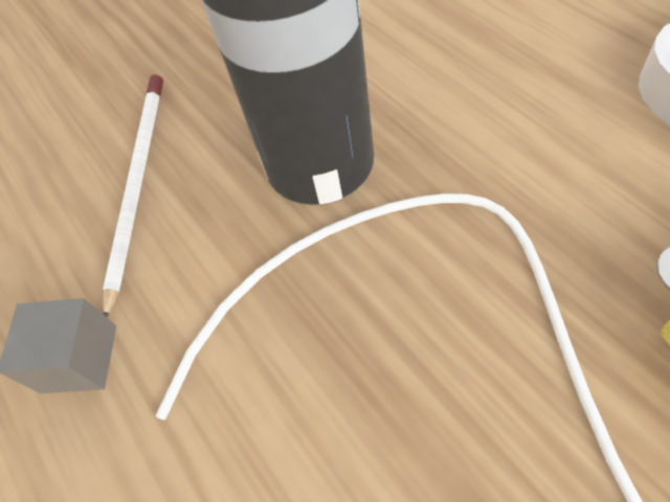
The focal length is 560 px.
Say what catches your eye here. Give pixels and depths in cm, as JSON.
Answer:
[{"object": "cube", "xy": [59, 346], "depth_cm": 20.9}, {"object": "pencil", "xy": [131, 195], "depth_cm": 27.0}, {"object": "can", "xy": [300, 91], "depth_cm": 19.8}]

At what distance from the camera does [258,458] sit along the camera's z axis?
20.7cm

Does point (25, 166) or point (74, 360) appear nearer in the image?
point (74, 360)

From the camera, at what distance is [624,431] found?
0.645 feet

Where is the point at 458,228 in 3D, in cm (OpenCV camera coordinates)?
(5.4, -1.0, 24.7)

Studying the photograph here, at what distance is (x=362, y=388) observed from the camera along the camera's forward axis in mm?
216

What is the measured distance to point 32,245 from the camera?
27.1 centimetres

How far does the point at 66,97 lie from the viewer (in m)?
0.323

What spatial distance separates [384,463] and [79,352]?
0.121 m

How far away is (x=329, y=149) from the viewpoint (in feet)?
0.743

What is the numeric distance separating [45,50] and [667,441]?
38.3cm

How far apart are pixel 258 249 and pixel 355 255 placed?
4.5 centimetres

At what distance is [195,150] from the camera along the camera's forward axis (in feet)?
0.951

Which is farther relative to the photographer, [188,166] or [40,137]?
[40,137]

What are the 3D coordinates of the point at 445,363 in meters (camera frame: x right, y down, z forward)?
(0.043, 0.044, 0.217)

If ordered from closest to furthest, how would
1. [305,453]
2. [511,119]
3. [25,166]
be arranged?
[305,453] → [511,119] → [25,166]

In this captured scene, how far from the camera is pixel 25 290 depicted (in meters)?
0.259

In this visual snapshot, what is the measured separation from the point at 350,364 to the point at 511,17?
0.217m
